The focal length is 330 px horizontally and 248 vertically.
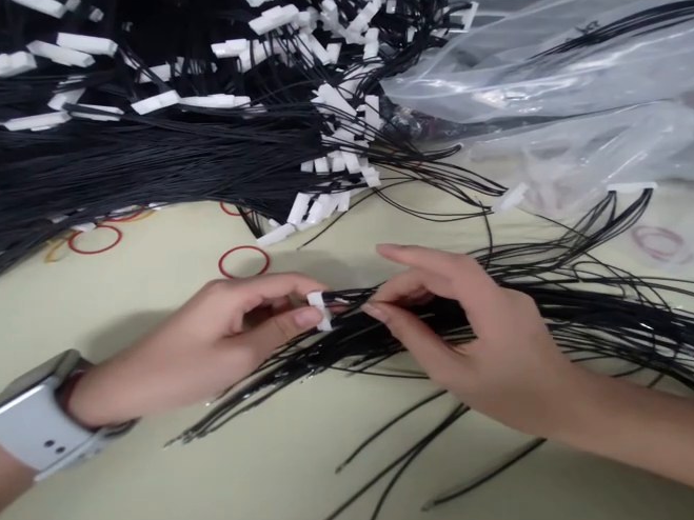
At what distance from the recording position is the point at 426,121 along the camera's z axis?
0.964 ft

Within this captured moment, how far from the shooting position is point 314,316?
0.624ft

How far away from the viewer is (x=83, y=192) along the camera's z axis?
227mm

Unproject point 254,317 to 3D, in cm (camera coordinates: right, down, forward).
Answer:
(-5.6, 4.5, 21.1)

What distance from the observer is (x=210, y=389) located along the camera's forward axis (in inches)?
6.35

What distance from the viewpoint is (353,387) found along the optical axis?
205 millimetres

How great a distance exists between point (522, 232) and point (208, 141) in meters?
0.263

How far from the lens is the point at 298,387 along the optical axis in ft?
0.666

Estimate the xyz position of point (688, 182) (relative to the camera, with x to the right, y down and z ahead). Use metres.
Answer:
(0.319, -0.096, 0.303)

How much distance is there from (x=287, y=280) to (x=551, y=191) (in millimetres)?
243

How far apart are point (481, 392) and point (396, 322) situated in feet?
0.169

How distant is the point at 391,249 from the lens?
151 millimetres

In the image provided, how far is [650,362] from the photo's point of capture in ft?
0.722

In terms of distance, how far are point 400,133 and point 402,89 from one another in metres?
0.061

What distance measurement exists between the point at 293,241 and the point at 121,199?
0.137 m

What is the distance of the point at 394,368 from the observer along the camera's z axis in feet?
0.697

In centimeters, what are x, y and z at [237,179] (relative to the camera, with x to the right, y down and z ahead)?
(-8.5, -8.3, 24.6)
